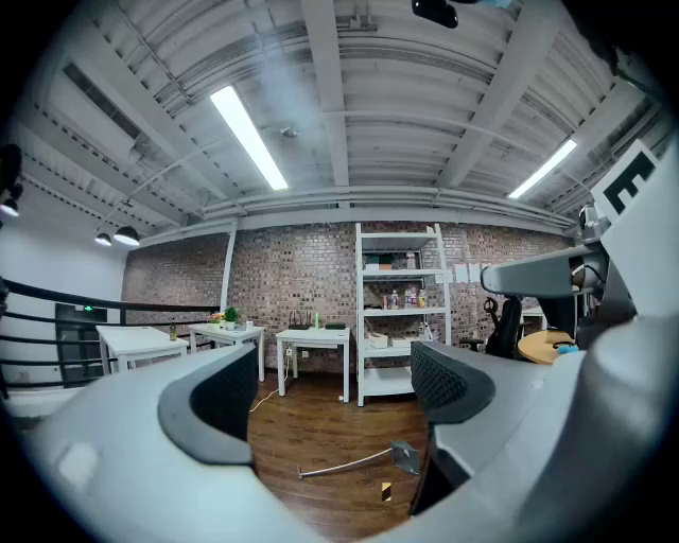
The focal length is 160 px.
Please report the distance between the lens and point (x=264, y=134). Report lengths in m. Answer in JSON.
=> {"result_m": 1.422}
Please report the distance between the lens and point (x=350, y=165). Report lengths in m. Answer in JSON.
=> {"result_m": 2.050}
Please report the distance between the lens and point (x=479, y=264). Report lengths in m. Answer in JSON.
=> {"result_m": 2.196}
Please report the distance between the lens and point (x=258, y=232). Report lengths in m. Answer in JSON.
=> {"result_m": 2.543}
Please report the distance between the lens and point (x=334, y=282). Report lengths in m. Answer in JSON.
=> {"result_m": 2.296}
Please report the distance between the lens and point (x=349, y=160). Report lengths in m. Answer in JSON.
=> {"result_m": 1.951}
